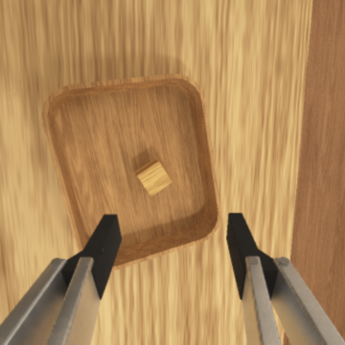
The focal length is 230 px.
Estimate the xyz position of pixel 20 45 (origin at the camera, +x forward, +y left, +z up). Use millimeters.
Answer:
(275, 177, 149)

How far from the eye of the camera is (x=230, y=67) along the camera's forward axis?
13.66 inches

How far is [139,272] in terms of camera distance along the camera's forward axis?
0.354m

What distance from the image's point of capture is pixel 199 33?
1.075 feet

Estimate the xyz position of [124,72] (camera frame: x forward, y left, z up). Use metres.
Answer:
(0.309, 0.063, 0.134)

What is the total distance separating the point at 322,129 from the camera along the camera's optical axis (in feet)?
4.614

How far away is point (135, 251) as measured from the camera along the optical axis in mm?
320

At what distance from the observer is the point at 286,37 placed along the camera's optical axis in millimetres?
365

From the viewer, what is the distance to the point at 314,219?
149.0cm

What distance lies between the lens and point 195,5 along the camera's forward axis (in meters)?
0.321

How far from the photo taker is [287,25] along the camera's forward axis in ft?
1.191
